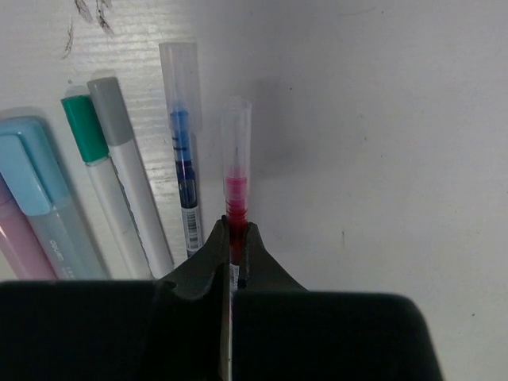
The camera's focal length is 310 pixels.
Sweeping a ruler's edge top-to-bottom across the picture, which object does it meet first, the grey cap at (107,111) or the blue pen at (186,171)?
the grey cap

As a diptych made by cutting this image in two, which panel shows the grey cap at (107,111), left or right?
left

Suppose this photo were printed on window glass so it reads correctly from indoors. Seen from indoors, is the blue pen at (186,171) to the right or left of the teal cap at (83,127)?
right

To set a block down between the red pen at (236,197) and the grey cap at (107,111) in the image, which side of the grey cap at (107,111) should it go on, right or left?
right

If the teal cap at (83,127) were nudged slightly to the right from the camera's view, would the teal cap at (83,127) and the red pen at (236,197) end up further apart or closer together?
closer together

